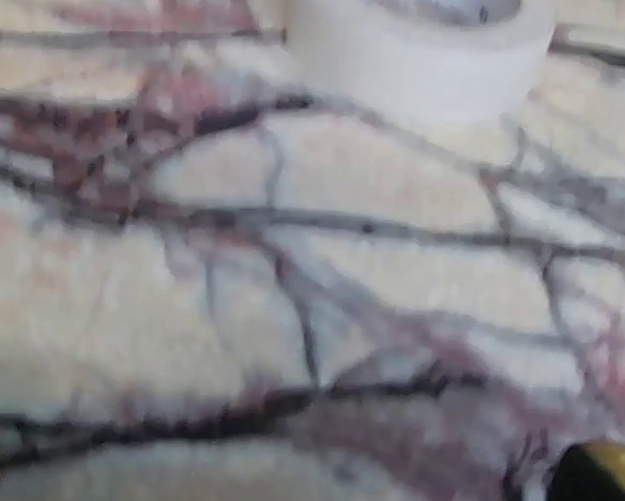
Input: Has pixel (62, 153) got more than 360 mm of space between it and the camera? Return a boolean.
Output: False
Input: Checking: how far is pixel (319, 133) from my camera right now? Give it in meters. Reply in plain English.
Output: The depth of pixel (319, 133) is 0.262 m.
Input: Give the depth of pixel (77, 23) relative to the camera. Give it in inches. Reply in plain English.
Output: From the lens, pixel (77, 23) is about 11.1 in away.
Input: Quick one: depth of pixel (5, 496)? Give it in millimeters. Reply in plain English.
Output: Pixel (5, 496) sits 163 mm from the camera.
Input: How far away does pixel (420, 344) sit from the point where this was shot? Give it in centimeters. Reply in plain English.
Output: From the viewpoint of this photo, pixel (420, 344) is 21.2 cm away.
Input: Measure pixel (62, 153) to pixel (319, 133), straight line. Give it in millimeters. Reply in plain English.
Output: Measured in 3D, the distance from pixel (62, 153) to pixel (319, 133) is 93 mm.
